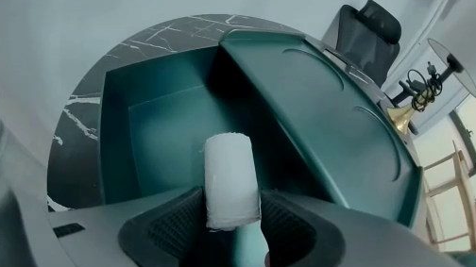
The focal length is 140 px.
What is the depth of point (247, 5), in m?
0.501
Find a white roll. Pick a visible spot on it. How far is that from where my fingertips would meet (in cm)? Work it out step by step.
Where the fingertips would meet: pixel (223, 181), depth ≈ 10.7 cm
White roll: pixel (230, 181), depth ≈ 8.8 cm
Forward = object depth - fingertip depth = 8.8 - 10.7 = -1.9 cm
Right of the fingertips ≈ 0.6 cm
Down from the fingertips ≈ -0.9 cm
Distance = sqrt(forward^2 + right^2 + down^2) = sqrt((-1.9)^2 + 0.6^2 + (-0.9)^2) = 2.2 cm
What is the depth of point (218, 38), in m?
0.293
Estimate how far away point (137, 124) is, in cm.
13.7
